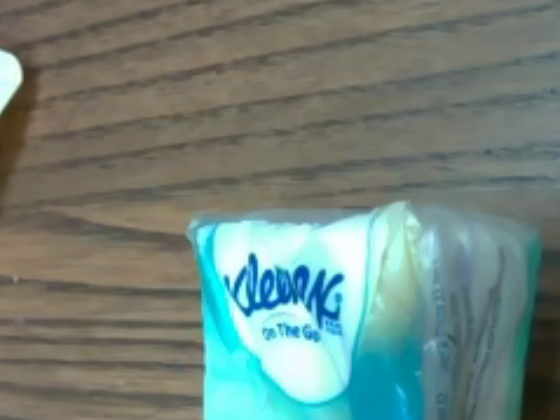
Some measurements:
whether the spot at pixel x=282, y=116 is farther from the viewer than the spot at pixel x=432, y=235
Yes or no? yes
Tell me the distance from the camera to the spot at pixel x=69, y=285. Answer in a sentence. The spot at pixel x=69, y=285 appears at a camera distance of 168 mm.
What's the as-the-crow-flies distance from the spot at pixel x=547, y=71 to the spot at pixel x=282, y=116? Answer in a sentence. The spot at pixel x=547, y=71 and the spot at pixel x=282, y=116 sit about 50 mm from each other.
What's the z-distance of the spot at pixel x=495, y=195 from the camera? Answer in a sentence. The camera's distance to the spot at pixel x=495, y=195 comes out to 130 mm.
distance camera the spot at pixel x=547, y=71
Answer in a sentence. The camera's distance to the spot at pixel x=547, y=71 comes out to 128 mm.
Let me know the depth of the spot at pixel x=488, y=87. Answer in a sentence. The distance between the lens and the spot at pixel x=488, y=87 is 132 mm.
